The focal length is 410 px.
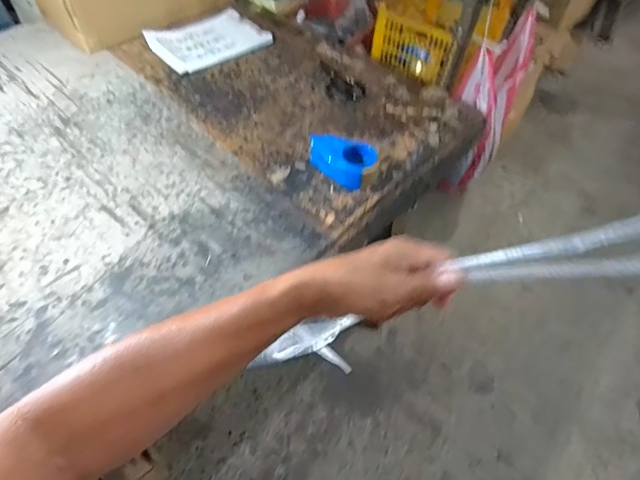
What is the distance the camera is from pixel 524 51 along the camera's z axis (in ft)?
4.083

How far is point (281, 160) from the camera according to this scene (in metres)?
0.970

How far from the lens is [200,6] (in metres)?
1.346

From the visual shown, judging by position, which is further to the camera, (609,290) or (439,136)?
(609,290)

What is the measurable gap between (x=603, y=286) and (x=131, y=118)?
67.29 inches

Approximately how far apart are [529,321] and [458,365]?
36.4 centimetres

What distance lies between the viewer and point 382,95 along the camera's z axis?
1.122 m

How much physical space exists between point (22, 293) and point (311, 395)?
0.906m

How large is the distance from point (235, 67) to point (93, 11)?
398 mm

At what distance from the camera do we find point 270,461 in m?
1.252

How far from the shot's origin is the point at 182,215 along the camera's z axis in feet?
2.794

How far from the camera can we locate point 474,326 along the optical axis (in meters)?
1.484

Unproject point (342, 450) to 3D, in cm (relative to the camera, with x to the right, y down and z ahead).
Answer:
(7.1, 66.3, 129.3)

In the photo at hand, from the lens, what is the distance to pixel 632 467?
1.310 metres

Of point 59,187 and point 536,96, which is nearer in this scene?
point 59,187

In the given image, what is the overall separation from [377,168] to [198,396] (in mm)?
711

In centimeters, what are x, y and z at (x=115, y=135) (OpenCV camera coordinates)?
(-49.7, -25.6, 101.9)

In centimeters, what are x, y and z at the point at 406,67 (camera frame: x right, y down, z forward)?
(28.1, -55.7, 132.2)

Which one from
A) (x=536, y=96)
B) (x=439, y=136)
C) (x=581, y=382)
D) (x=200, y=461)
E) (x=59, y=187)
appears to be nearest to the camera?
(x=59, y=187)

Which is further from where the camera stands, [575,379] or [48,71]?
[575,379]

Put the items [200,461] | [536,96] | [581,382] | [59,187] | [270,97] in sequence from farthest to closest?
[536,96] → [581,382] → [200,461] → [270,97] → [59,187]

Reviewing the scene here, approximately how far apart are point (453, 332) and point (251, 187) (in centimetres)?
99.3

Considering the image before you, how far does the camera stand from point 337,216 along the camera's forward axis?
0.863m
